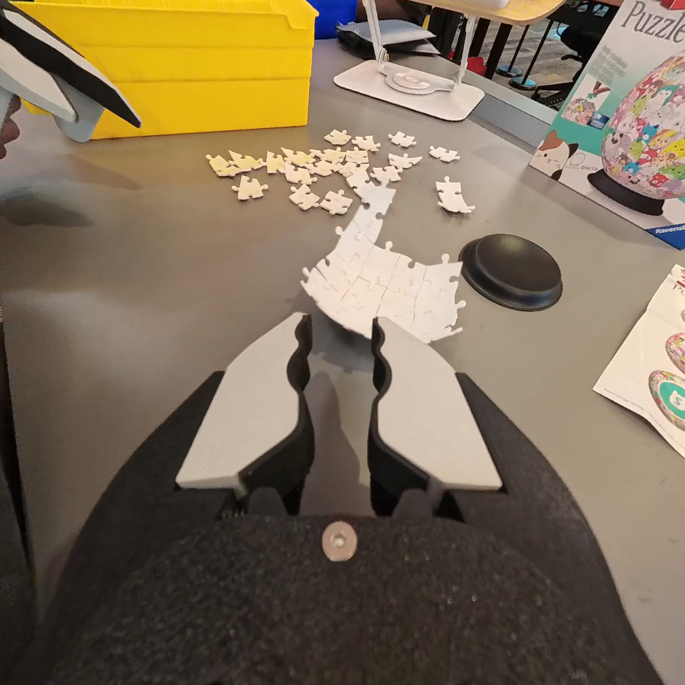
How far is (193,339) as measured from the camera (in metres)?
0.196

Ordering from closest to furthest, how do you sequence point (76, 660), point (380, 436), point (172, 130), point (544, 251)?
1. point (76, 660)
2. point (380, 436)
3. point (544, 251)
4. point (172, 130)

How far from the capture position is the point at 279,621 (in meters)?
0.041

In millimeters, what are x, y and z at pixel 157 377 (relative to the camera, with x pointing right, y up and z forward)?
(-116, -22, 180)

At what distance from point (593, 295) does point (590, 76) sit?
23.6cm

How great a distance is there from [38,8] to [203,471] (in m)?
0.404

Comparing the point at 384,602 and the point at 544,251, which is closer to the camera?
the point at 384,602

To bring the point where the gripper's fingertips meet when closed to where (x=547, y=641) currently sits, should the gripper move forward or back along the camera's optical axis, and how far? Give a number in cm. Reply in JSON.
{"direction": "back", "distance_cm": 10.3}

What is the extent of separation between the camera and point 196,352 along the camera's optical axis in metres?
0.191

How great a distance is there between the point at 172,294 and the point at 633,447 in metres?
0.327

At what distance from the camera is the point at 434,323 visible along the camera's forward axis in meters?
0.193

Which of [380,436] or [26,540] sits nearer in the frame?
[380,436]

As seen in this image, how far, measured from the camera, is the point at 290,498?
0.150 m

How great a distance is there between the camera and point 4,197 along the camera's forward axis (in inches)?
10.08

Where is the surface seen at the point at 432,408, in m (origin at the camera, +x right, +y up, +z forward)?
(0.025, -0.018, 0.080)

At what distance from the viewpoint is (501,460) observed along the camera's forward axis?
6.7 centimetres

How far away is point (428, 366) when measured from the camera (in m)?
0.096

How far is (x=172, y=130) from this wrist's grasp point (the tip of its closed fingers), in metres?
0.362

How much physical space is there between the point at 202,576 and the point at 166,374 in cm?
16.4

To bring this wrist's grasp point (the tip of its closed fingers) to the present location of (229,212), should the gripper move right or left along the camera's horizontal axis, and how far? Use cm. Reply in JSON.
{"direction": "left", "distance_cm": 10.6}

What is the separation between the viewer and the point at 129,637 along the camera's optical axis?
1.54 inches

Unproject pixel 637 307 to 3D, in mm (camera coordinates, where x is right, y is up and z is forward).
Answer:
(255, 30, 249)

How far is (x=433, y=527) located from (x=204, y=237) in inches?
10.71

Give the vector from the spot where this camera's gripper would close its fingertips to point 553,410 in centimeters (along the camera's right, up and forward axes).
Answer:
(14.0, -5.6, 4.7)

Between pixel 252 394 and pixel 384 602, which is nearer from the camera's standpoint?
pixel 384 602

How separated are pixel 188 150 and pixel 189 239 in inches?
6.10

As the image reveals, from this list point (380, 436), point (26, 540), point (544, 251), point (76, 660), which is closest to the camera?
point (76, 660)
